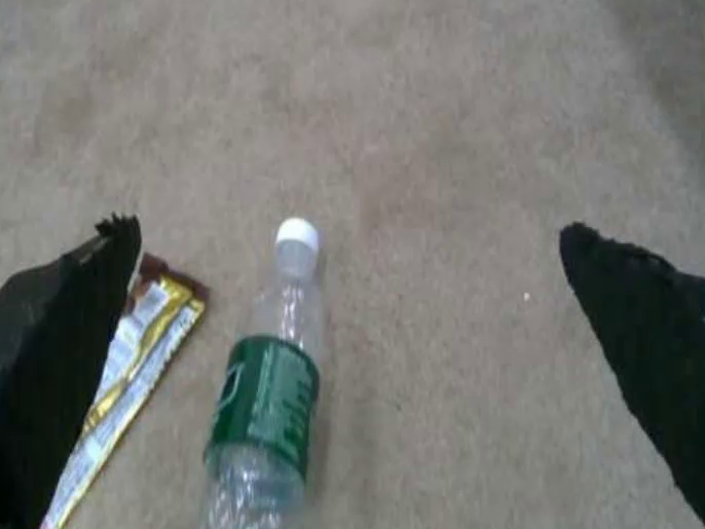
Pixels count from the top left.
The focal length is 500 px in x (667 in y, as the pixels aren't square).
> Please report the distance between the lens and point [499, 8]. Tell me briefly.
Point [499, 8] appears at a camera distance of 0.498 m.
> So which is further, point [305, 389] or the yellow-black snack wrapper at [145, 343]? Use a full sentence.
Between the yellow-black snack wrapper at [145, 343] and point [305, 389], the one that lies farther from the camera is the yellow-black snack wrapper at [145, 343].
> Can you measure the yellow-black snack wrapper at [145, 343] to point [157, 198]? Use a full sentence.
Measured point to point, the yellow-black snack wrapper at [145, 343] and point [157, 198] are 0.126 m apart.
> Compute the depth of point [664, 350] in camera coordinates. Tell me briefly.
The camera is separated from point [664, 350] by 0.091 m.
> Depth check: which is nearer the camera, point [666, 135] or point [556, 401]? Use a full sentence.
In the comparison between point [666, 135] and point [556, 401], the closer to the camera is point [556, 401].
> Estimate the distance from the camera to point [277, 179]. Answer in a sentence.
The distance between the camera and point [277, 179] comes out to 0.438 m.
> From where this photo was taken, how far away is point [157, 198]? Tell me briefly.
The z-distance from the camera to point [157, 198] is 0.454 m.
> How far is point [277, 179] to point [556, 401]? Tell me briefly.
Point [277, 179] and point [556, 401] sit about 0.255 m from each other.
